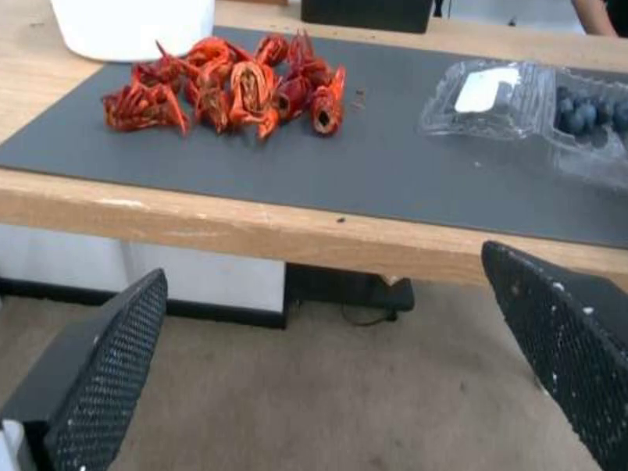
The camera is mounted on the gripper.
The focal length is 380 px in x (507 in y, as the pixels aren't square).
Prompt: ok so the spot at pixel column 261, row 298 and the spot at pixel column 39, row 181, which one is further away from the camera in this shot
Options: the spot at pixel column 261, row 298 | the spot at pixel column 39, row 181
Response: the spot at pixel column 261, row 298

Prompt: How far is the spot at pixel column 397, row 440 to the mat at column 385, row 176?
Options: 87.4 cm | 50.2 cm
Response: 87.4 cm

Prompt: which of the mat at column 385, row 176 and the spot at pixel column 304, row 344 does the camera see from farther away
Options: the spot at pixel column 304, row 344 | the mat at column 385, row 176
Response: the spot at pixel column 304, row 344

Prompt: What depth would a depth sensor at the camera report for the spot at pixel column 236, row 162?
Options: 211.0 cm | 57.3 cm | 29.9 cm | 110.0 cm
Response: 29.9 cm

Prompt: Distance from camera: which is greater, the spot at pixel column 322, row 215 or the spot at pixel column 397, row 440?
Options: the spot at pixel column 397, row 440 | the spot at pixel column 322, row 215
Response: the spot at pixel column 397, row 440

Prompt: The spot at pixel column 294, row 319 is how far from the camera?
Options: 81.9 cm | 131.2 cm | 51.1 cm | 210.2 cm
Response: 131.2 cm

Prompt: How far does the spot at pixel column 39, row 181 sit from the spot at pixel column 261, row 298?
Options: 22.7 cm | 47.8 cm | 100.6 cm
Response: 100.6 cm

